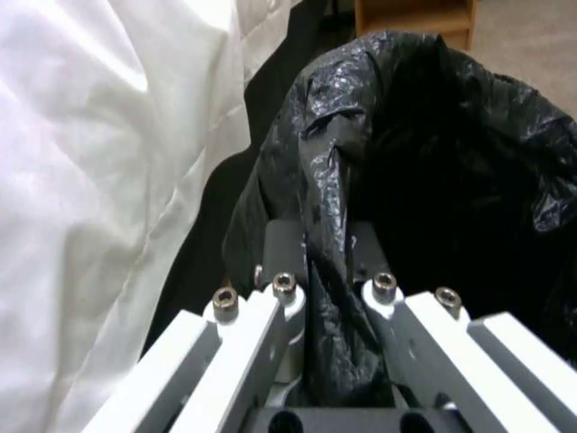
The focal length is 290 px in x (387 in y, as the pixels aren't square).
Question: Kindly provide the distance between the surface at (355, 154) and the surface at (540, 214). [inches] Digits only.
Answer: 5.3

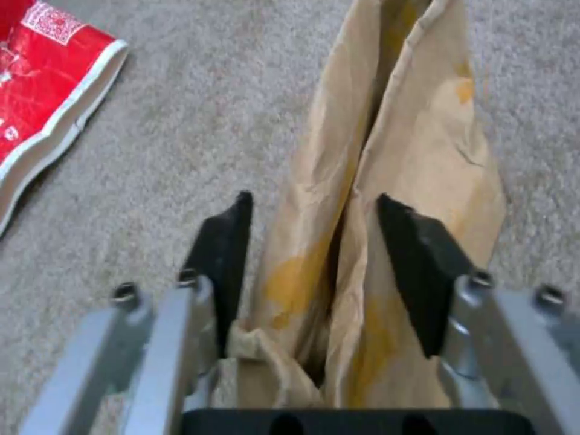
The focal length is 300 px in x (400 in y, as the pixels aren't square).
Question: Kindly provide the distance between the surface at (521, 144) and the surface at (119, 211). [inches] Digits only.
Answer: 8.7

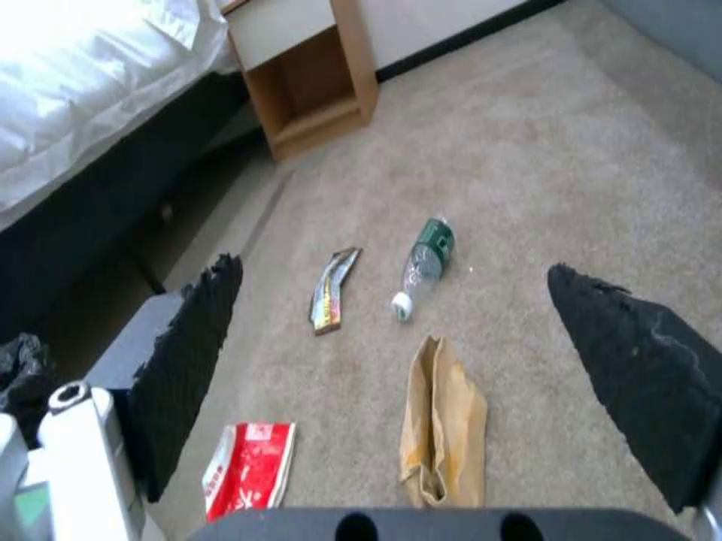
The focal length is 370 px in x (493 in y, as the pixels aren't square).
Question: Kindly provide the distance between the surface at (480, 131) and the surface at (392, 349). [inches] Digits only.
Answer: 23.0

